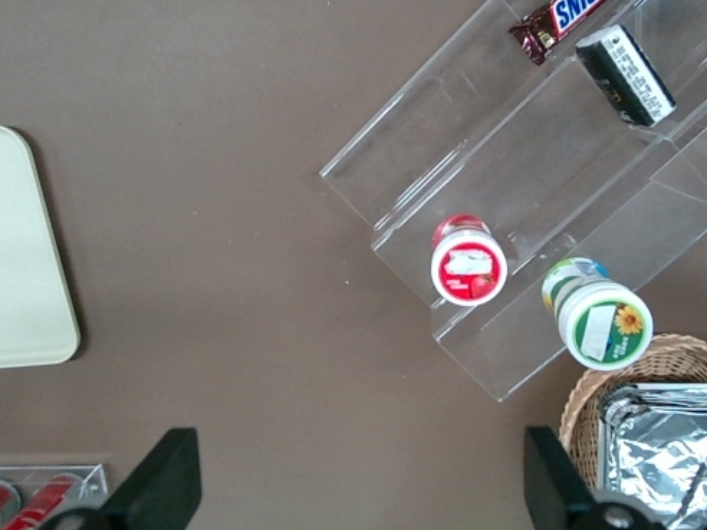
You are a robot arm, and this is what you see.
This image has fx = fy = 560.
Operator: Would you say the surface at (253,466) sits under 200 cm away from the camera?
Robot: Yes
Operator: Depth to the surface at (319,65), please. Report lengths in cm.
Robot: ~53.5 cm
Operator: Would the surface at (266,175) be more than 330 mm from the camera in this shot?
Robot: Yes
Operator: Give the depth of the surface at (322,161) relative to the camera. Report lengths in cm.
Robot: ~56.1 cm
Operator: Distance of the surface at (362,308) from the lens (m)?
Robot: ~0.602 m
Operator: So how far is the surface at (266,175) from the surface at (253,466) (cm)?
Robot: ~34.7 cm
